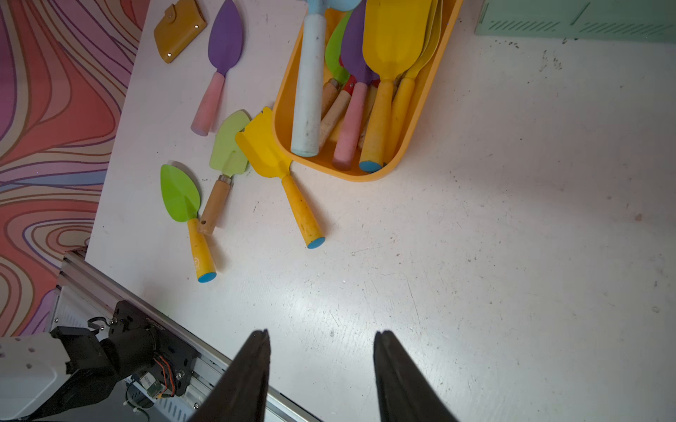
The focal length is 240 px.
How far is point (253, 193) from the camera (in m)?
0.370
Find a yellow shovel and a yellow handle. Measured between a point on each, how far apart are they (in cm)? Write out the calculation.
Yellow shovel: pixel (257, 142), depth ≈ 36.3 cm
Yellow handle: pixel (313, 236), depth ≈ 29.7 cm
Difference in the image plane ≈ 15.5 cm
Depth difference = 36.3 − 29.7 = 6.6 cm
Distance = √(difference in the image plane² + depth difference²) = √(15.5² + 6.6²) = 16.8 cm
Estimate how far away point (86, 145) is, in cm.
50.3
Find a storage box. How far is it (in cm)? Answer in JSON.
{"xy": [282, 113], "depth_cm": 30.4}
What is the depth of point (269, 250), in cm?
35.2
